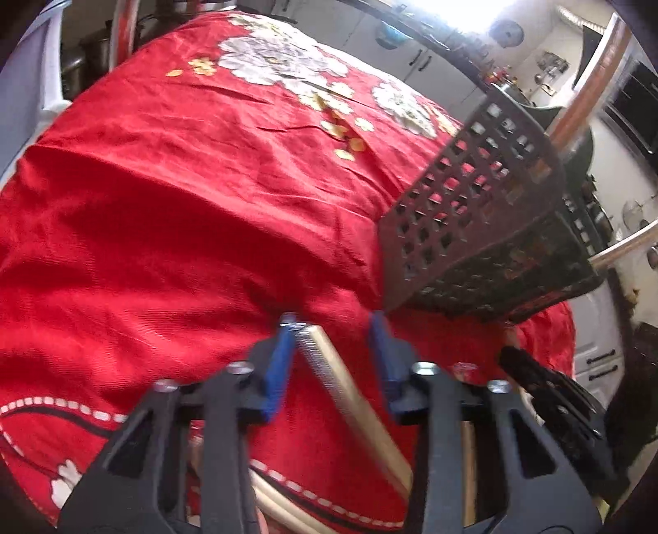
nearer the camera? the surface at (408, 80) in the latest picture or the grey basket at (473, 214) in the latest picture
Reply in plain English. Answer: The grey basket at (473, 214) in the latest picture, I think.
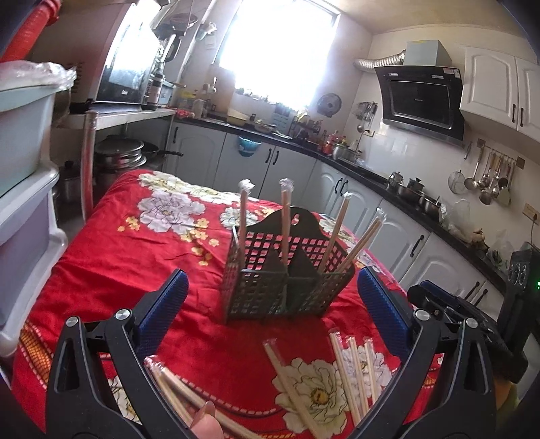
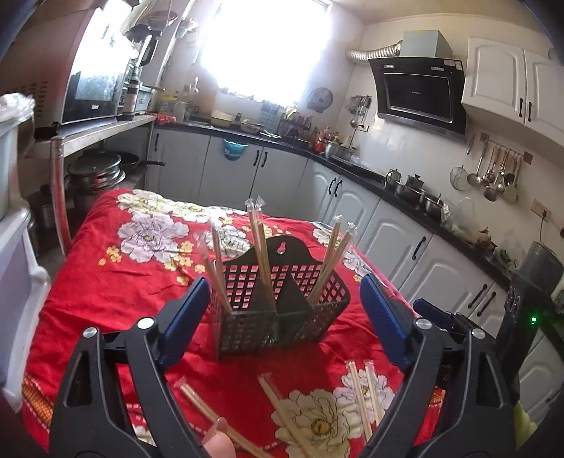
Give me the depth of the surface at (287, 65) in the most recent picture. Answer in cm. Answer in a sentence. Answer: The surface at (287, 65) in the most recent picture sits about 179.2cm away.
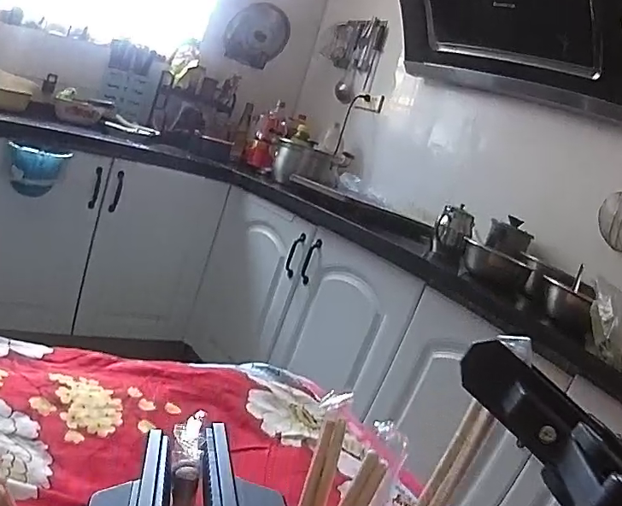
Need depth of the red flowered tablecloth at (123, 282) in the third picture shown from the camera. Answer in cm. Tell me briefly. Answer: 28.4cm.
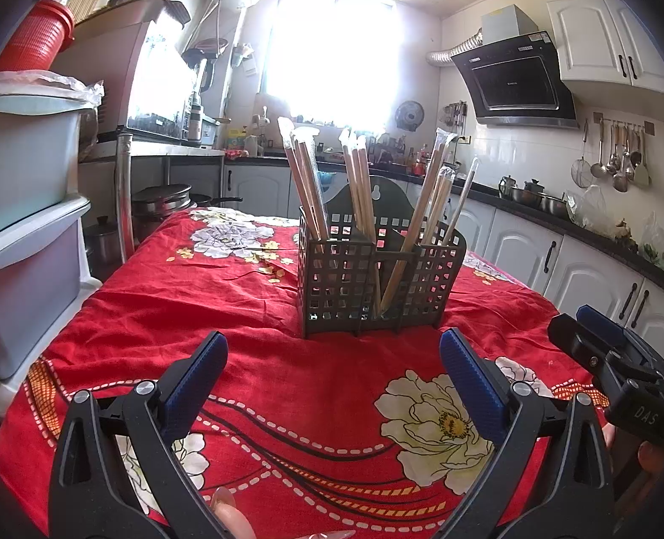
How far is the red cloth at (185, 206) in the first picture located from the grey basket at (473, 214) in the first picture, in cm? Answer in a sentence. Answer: I get 13.0cm.
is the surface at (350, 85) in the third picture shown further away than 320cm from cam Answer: No.
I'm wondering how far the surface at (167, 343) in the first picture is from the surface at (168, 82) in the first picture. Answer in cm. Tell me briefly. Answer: 21.1cm or so.
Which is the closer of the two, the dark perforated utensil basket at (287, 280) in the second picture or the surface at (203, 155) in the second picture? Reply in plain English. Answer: The dark perforated utensil basket at (287, 280) in the second picture, it seems.
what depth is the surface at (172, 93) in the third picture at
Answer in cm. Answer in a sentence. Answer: It's about 146.2cm away.
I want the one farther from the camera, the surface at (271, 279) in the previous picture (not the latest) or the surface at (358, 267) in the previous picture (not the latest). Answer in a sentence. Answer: I think the surface at (271, 279) in the previous picture (not the latest).
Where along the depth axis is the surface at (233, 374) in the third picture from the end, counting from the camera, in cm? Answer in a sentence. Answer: It's 22.9cm away.
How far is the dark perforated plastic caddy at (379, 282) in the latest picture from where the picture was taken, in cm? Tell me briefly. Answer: Approximately 26.6cm.
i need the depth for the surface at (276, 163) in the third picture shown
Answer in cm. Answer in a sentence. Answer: It's roughly 166.5cm from the lens.
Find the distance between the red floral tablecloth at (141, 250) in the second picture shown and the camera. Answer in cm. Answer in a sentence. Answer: The depth is 31.3cm.
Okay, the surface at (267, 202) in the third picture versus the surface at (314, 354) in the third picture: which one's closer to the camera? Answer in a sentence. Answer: The nearer one is the surface at (314, 354) in the third picture.
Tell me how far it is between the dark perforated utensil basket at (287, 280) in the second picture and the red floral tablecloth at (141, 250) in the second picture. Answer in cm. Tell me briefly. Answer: Straight line: 25.6cm.
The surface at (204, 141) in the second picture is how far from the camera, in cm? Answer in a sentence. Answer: Its depth is about 142.5cm.
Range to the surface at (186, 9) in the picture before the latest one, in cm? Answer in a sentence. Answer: It's about 198.1cm away.
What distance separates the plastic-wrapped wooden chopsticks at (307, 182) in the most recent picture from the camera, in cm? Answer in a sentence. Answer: I'd say 20.1cm.
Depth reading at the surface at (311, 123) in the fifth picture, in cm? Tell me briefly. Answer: 193.3cm, roughly.
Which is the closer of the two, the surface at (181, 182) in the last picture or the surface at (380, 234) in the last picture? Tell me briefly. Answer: Should be the surface at (380, 234) in the last picture.
